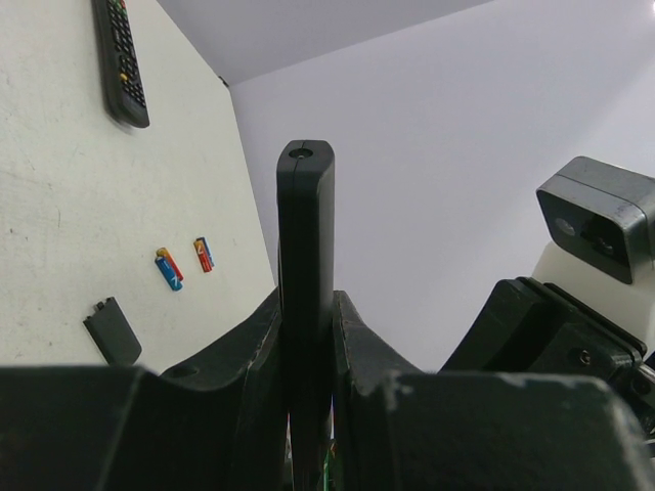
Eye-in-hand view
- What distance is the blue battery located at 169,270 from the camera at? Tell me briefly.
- Around 43.3 cm.
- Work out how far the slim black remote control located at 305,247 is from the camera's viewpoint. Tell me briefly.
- The depth is 8.8 cm.
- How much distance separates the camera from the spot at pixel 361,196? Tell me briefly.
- Somewhere near 86.7 cm.
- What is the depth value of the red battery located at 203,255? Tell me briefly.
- It's about 53.1 cm away.
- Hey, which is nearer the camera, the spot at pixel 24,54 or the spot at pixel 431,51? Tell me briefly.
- Pretty sure it's the spot at pixel 24,54.
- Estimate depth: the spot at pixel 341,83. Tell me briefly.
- The spot at pixel 341,83 sits about 89.4 cm away.
